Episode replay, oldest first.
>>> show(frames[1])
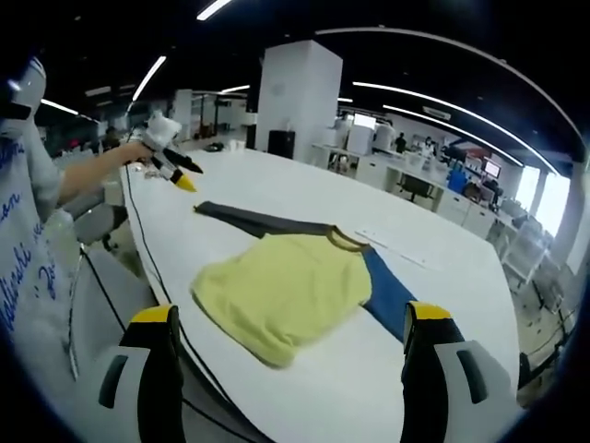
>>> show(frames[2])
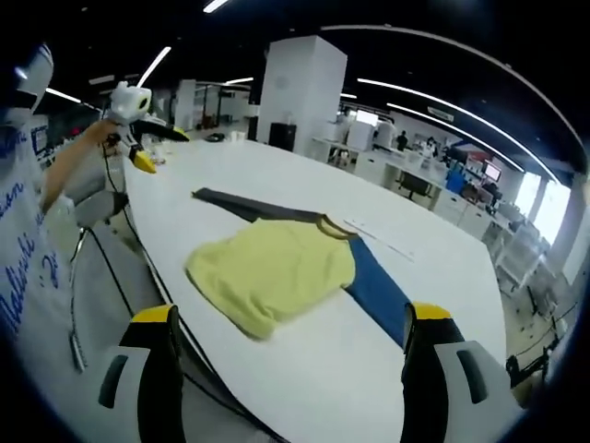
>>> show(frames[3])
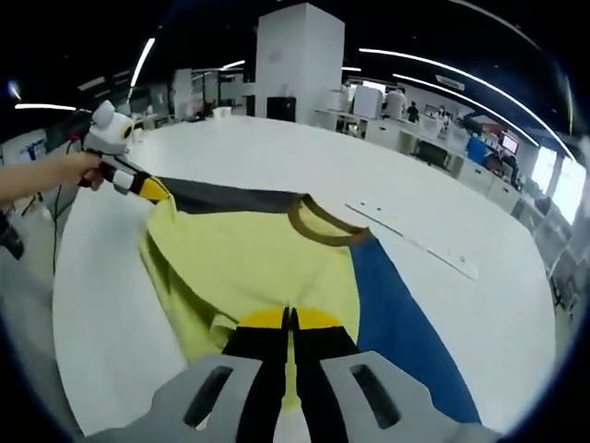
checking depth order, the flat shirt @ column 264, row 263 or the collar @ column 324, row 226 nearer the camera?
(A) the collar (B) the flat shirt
B
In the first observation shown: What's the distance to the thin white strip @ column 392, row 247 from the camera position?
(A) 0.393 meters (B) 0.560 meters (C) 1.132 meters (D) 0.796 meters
B
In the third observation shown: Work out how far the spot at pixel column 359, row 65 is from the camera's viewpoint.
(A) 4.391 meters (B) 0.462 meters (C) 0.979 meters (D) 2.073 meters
A
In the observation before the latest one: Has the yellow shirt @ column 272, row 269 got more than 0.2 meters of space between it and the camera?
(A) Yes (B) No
A
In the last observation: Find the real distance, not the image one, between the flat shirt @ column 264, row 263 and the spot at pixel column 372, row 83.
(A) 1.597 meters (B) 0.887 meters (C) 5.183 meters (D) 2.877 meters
C
